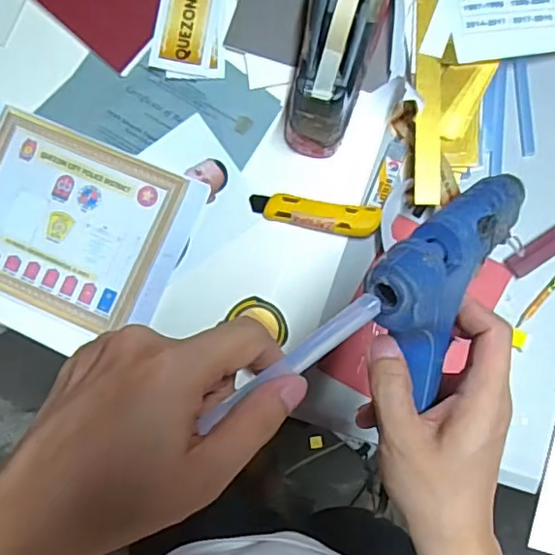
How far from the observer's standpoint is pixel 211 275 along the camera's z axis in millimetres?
671

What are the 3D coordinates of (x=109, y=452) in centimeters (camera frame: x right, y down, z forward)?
(-6.1, 6.4, 20.8)

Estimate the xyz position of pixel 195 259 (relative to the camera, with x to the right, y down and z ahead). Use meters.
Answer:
(-0.094, -0.019, 0.674)

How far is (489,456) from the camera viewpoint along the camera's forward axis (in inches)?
11.72

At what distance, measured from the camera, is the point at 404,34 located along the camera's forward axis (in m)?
0.67

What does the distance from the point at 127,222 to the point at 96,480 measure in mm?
508

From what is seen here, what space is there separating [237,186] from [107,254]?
16.9cm

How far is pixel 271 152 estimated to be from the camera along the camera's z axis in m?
0.69

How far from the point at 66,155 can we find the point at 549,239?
1.819ft

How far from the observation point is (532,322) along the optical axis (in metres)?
0.63

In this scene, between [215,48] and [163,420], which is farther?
[215,48]

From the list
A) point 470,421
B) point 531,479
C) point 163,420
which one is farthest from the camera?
point 531,479

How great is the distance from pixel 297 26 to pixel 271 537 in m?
0.56

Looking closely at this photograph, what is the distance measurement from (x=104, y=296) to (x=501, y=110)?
491 millimetres

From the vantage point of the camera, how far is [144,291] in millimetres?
669

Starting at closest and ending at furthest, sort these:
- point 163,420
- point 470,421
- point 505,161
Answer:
point 163,420 → point 470,421 → point 505,161

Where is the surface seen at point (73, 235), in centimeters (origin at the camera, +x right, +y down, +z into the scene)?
(-23.8, -4.7, 69.0)

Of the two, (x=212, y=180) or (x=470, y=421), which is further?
(x=212, y=180)

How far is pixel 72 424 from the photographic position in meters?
0.22

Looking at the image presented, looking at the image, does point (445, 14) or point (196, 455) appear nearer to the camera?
point (196, 455)

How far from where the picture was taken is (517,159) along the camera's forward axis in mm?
661

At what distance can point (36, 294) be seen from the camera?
678 mm

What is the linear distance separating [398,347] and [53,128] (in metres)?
0.56
